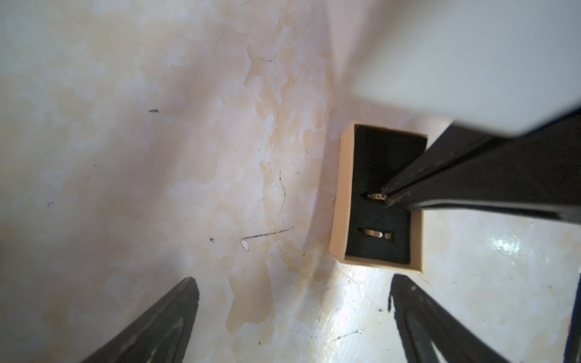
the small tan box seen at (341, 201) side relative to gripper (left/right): right
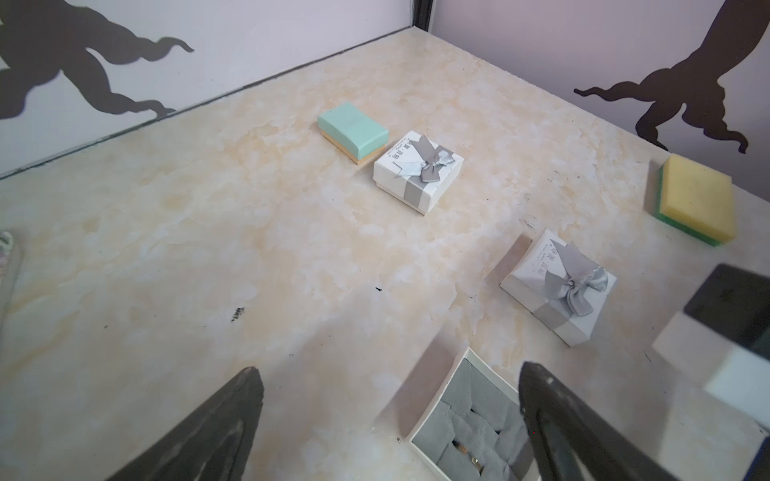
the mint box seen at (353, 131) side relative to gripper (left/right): left
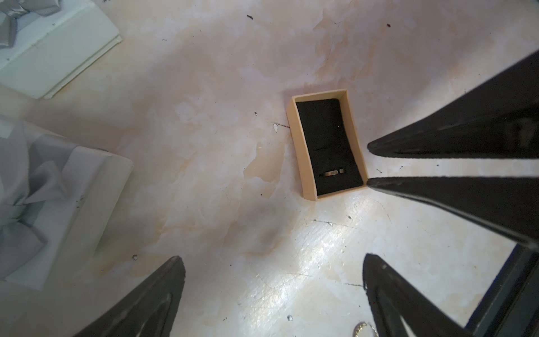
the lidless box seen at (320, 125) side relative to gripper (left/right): right
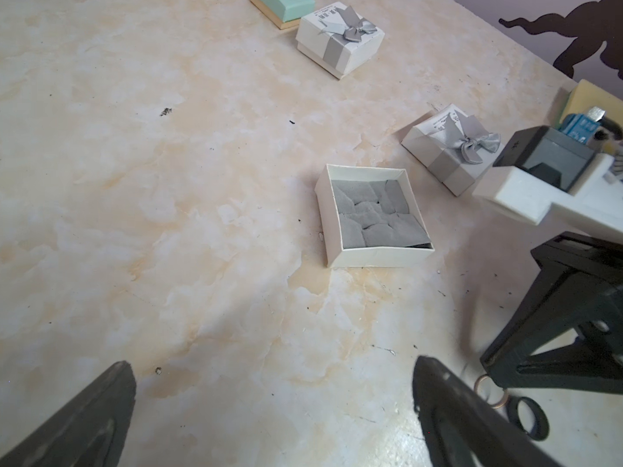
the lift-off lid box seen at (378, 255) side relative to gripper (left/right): right
